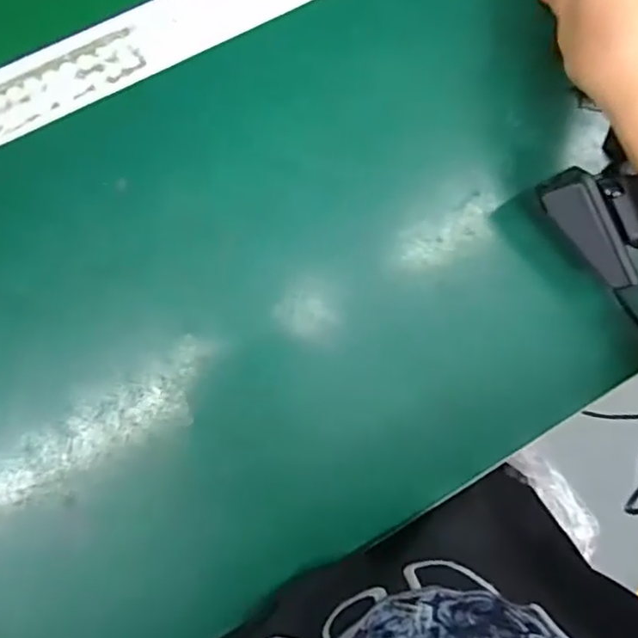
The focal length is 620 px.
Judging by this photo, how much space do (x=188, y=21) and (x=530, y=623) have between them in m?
0.355

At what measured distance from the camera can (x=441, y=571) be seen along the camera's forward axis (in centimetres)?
29.3

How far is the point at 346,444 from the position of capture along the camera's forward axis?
39.5cm

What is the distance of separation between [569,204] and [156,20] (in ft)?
0.862

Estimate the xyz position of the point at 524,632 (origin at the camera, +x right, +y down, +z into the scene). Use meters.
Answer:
(0.080, 0.121, 0.260)

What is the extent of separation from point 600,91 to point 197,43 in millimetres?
228

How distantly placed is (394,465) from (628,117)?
231 mm

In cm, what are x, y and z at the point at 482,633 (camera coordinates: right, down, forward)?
(6.2, 11.8, 25.3)

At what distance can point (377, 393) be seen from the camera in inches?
15.52

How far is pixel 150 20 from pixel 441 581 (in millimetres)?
338

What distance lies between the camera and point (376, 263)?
0.397m

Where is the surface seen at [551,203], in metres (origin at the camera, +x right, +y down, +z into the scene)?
(0.130, -0.067, 0.347)

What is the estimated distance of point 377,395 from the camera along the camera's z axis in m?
0.394

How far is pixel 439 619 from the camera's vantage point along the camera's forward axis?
10.19 inches

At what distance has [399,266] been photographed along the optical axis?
393 mm

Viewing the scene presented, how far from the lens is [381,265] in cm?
39.6

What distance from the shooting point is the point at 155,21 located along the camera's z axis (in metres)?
0.353

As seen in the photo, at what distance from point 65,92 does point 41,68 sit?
20 mm
